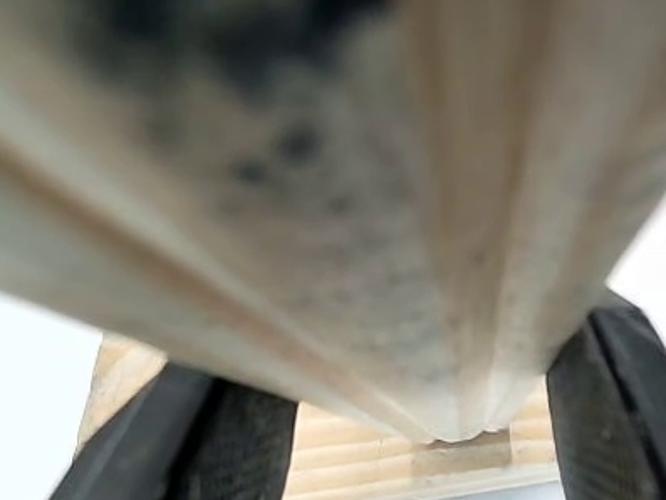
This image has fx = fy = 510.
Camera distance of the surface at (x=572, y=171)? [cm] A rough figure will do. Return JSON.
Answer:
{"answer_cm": 4}
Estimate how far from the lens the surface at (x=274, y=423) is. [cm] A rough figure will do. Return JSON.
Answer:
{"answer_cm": 8}
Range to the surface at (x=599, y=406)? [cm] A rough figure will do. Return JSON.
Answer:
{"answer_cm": 6}
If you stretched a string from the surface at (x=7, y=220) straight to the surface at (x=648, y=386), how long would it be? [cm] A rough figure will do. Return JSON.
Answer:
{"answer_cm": 7}
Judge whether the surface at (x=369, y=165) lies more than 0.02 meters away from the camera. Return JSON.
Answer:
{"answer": true}
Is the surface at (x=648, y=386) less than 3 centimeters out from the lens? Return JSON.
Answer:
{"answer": false}
